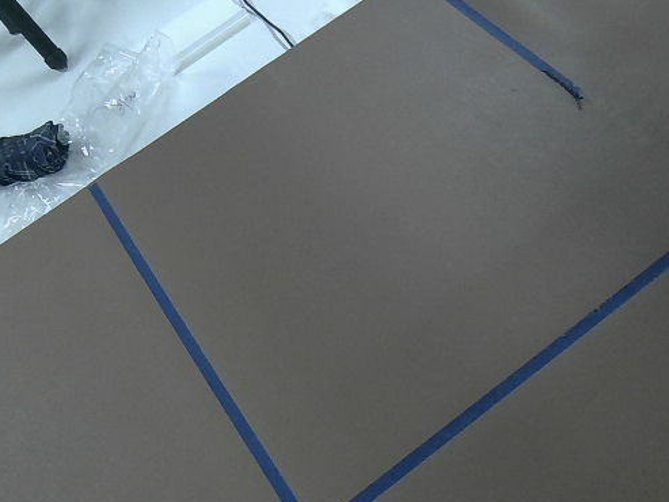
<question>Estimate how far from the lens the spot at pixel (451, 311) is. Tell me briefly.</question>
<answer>It's 49.6 cm away.</answer>
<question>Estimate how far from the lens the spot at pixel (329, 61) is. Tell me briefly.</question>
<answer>It's 64.5 cm away.</answer>
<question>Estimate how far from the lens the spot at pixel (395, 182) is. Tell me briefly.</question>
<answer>It's 56.3 cm away.</answer>
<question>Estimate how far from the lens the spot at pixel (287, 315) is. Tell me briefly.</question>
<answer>It's 52.3 cm away.</answer>
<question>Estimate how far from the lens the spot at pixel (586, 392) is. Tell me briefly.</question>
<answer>It's 44.9 cm away.</answer>
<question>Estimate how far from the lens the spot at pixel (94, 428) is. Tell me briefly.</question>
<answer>It's 50.8 cm away.</answer>
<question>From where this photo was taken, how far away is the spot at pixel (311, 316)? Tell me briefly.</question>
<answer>About 51.8 cm from the camera.</answer>
